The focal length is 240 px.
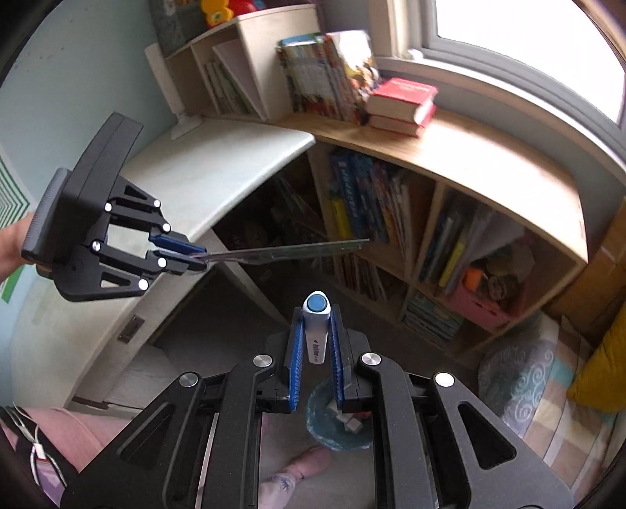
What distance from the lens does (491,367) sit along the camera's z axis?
53.5cm

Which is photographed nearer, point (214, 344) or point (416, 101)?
point (416, 101)

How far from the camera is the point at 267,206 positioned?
2.910ft

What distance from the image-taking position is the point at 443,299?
1.865 feet

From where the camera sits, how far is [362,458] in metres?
0.65

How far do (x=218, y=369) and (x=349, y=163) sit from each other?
97.8 cm

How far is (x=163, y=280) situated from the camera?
41.8cm

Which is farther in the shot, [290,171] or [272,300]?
[272,300]

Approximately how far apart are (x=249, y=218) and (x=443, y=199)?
68.8 cm

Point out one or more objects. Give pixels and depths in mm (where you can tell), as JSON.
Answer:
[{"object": "package", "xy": [290, 253]}, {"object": "wooden bookshelf", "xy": [450, 219], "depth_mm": 410}, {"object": "white tube", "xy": [316, 329], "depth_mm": 114}]

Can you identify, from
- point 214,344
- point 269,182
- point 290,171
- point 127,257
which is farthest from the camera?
point 214,344

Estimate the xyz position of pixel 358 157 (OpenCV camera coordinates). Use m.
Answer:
(0.099, -0.229, 0.527)

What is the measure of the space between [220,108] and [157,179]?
327mm

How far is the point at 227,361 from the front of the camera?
3.094 feet

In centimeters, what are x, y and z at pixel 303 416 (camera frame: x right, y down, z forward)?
(-5.0, 62.7, 77.8)

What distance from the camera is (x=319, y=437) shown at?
51.4 cm

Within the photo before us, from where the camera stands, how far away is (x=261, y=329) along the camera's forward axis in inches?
39.78

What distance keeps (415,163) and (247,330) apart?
956 mm
